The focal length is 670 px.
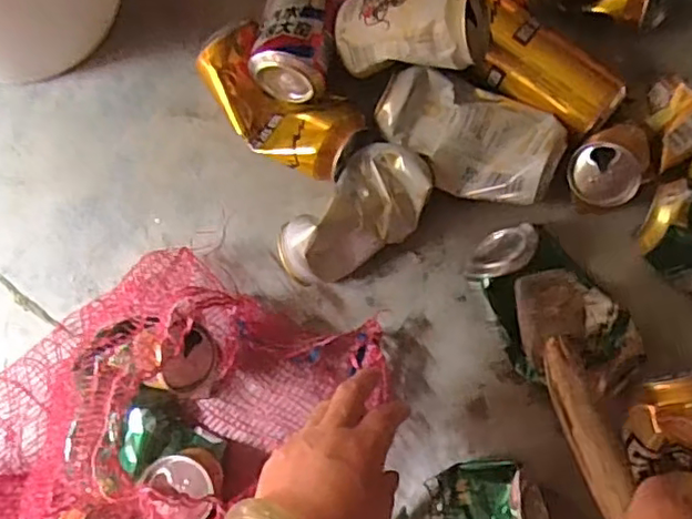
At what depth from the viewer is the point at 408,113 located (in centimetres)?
57.4

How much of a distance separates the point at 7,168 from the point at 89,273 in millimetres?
137

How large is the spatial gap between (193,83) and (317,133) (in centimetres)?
15.5

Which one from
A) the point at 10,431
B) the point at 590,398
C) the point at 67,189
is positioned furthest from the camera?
the point at 67,189

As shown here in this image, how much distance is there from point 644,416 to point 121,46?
22.59 inches

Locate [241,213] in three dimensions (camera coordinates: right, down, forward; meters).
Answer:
(-0.094, -0.041, 0.603)

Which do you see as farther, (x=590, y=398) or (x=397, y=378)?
(x=397, y=378)

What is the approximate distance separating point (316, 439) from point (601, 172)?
0.319 meters

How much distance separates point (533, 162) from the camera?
553 millimetres

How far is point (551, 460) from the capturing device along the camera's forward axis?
0.544 metres

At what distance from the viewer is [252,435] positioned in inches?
21.81

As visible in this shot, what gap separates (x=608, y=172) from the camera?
21.23 inches

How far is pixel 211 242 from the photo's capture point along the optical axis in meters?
0.595

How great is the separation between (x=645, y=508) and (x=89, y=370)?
0.385 metres

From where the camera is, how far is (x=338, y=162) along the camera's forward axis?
0.562m

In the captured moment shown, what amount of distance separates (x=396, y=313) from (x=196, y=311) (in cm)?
17.0

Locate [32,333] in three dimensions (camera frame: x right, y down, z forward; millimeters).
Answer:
(-278, 65, 597)

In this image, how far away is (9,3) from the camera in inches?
23.77

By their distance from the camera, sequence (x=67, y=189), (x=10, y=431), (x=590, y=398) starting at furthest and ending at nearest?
(x=67, y=189) → (x=10, y=431) → (x=590, y=398)

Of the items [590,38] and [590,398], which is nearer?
[590,398]

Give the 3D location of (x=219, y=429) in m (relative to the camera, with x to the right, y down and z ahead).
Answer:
(-0.105, 0.141, 0.557)

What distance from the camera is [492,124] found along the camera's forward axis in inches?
22.27
